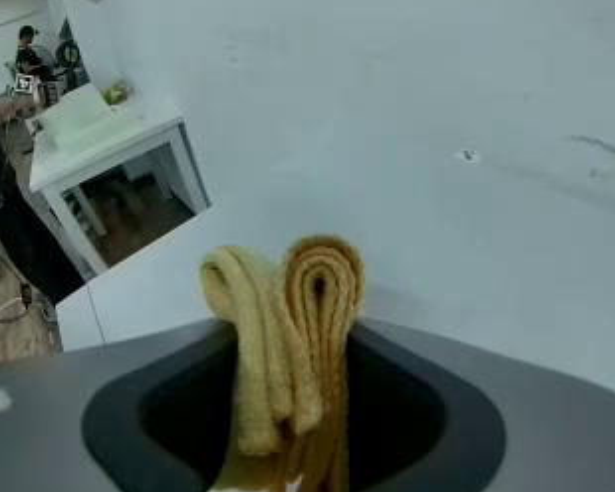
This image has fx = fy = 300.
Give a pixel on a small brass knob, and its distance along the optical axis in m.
No small brass knob in view.
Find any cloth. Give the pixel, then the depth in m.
(x=284, y=340), 0.087m
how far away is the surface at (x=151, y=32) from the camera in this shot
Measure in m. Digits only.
0.846
